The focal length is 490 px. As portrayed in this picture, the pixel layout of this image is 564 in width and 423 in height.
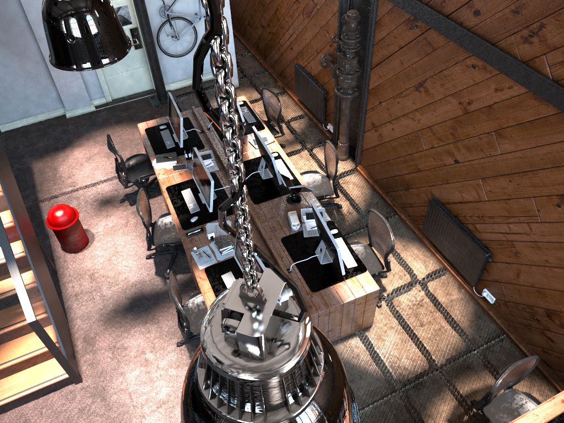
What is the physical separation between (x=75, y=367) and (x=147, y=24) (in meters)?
5.49

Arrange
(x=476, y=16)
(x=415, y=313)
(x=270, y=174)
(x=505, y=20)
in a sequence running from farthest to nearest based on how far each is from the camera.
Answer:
(x=270, y=174) → (x=415, y=313) → (x=476, y=16) → (x=505, y=20)

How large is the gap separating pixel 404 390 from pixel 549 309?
5.51ft

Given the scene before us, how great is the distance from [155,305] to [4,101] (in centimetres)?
498

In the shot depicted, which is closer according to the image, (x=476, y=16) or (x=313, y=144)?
(x=476, y=16)

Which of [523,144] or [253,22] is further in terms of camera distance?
[253,22]

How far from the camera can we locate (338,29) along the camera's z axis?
22.0 feet

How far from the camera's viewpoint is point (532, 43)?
4.01 meters

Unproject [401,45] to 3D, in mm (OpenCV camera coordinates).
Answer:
(1372, -1904, 5620)

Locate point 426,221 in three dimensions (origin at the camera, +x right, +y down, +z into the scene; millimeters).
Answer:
(1839, 123, 6237)

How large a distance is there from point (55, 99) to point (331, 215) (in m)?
5.46

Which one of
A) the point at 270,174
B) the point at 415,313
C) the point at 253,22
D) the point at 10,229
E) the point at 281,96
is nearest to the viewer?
the point at 10,229

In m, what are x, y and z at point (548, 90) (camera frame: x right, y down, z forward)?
(2.17, -0.98, 3.97)

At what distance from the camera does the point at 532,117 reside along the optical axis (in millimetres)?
4273

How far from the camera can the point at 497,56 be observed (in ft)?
14.2

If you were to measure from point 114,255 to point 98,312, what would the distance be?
892mm

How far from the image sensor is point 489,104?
4.68 meters

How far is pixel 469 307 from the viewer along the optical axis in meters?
5.84

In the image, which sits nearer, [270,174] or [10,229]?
[10,229]

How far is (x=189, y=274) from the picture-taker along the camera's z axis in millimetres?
6315

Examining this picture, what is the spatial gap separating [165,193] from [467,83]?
3.80m

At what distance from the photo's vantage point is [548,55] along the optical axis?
3.92 metres

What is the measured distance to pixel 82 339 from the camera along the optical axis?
18.7 ft
